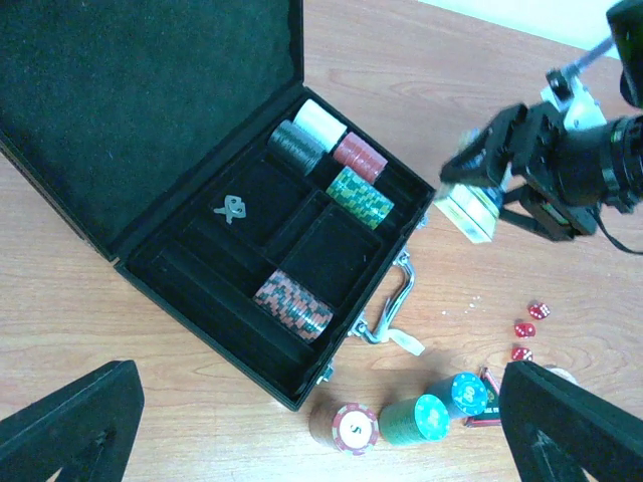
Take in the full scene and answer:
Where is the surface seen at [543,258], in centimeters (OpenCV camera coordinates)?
(30.5, 2.1, 52.8)

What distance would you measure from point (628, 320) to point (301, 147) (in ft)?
1.663

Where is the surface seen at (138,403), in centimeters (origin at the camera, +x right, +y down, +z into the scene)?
(-4.4, 3.9, 9.5)

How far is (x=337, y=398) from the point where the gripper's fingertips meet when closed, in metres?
0.314

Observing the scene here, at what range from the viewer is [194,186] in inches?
14.75

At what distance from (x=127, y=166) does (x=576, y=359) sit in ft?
1.801

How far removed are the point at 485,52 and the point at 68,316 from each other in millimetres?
699

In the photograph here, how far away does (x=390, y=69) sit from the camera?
0.568 meters

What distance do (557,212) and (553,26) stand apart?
0.586m

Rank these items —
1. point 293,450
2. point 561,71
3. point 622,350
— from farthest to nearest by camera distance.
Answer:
point 622,350 → point 293,450 → point 561,71

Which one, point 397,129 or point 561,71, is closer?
point 561,71

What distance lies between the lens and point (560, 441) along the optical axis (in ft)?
0.241

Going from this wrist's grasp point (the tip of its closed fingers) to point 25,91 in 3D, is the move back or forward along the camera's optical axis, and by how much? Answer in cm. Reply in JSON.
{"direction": "forward", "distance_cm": 12.4}

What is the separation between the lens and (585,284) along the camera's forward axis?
536mm

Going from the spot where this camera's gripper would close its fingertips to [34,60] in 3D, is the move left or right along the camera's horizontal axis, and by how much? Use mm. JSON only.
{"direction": "left", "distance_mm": 158}

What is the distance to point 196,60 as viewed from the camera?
31.8 cm

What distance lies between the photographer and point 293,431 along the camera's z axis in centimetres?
36.3

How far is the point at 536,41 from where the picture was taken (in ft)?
2.311

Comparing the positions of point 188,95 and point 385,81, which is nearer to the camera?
point 188,95

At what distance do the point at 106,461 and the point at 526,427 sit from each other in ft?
0.293

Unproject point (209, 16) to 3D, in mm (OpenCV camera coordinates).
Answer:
(-85, -178, 306)

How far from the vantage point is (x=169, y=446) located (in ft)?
1.080

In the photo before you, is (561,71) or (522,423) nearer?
(522,423)

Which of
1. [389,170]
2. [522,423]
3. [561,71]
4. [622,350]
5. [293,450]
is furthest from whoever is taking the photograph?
[622,350]

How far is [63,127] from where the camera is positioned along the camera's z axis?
9.78 inches

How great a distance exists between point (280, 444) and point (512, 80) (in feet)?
2.114

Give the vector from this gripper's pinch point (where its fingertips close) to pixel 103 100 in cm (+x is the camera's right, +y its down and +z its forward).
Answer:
(-14.5, -13.1, 16.8)
